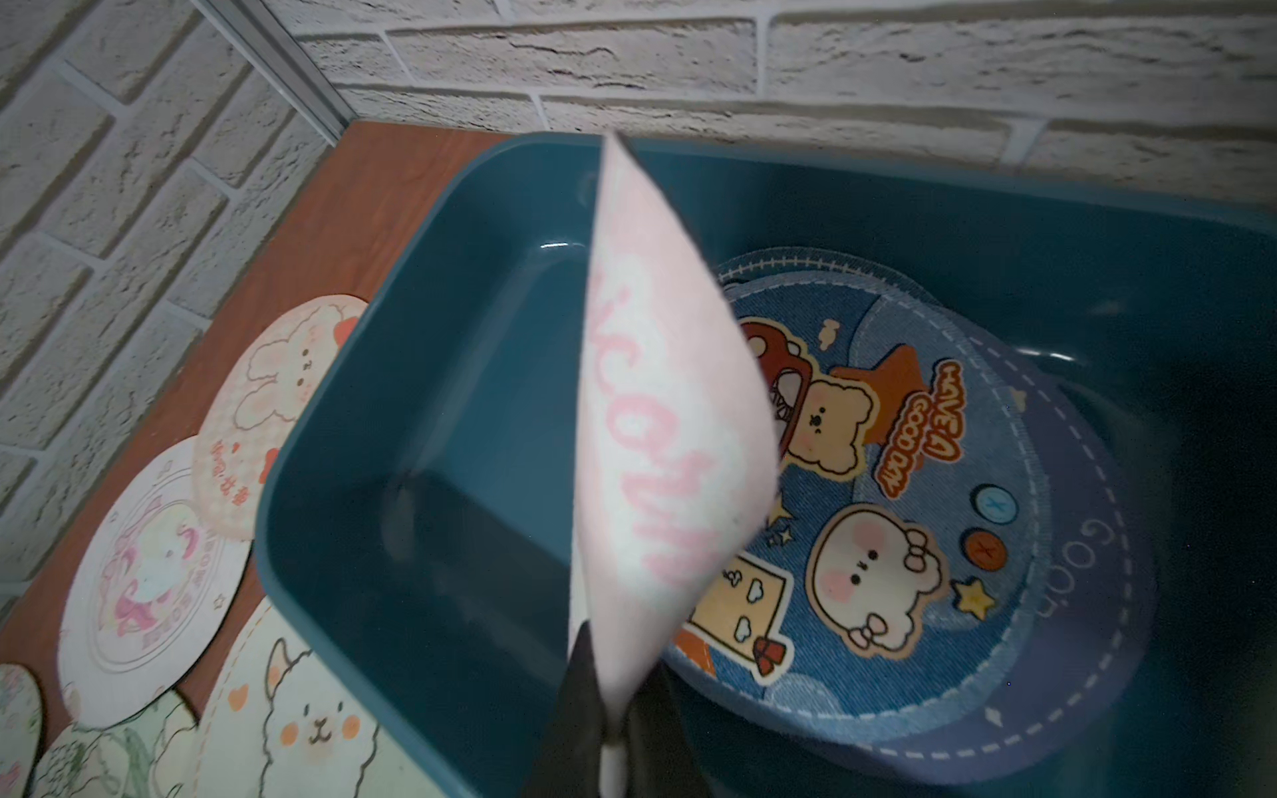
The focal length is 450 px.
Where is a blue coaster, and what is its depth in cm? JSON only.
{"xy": [862, 627], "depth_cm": 16.7}
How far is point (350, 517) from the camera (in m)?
0.254
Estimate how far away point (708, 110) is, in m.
0.291
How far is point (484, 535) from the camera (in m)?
0.245
